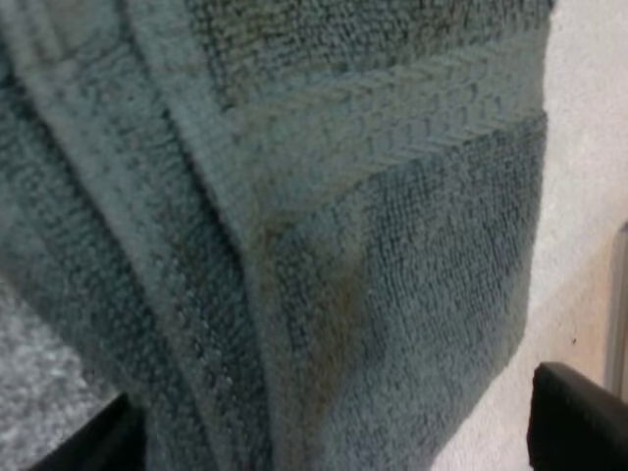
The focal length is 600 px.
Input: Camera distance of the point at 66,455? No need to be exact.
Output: 8 cm.
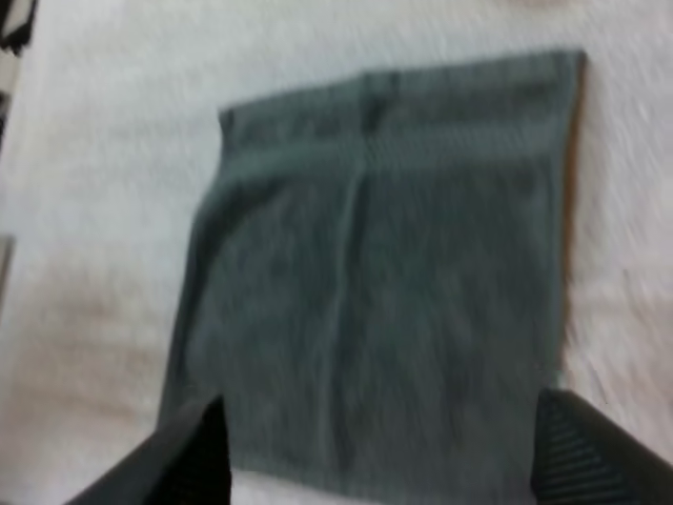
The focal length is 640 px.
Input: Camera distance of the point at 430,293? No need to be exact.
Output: 36 cm.
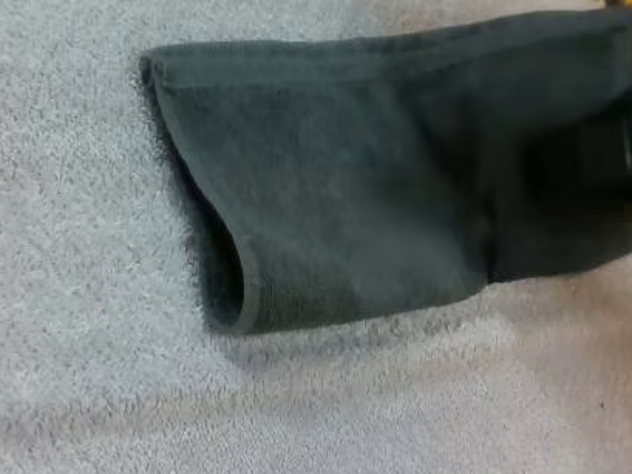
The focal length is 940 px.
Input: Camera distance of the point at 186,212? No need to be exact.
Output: 33 cm.
